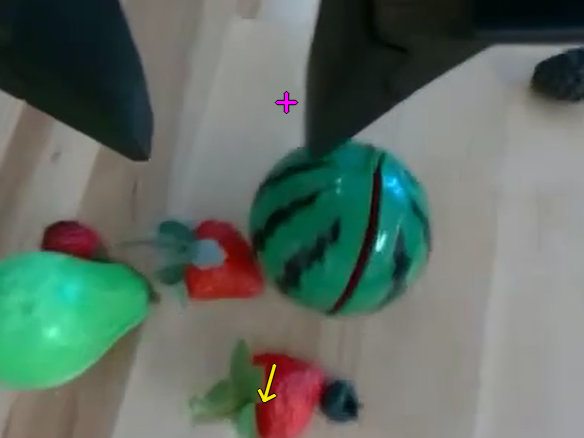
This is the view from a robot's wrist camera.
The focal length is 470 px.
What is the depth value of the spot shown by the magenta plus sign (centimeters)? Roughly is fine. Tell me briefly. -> Close to 22 cm.
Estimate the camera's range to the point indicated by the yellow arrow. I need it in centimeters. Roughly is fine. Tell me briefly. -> Roughly 15 cm.
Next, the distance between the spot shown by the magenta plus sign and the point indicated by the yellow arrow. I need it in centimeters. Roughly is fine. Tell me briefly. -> Just about 13 cm.
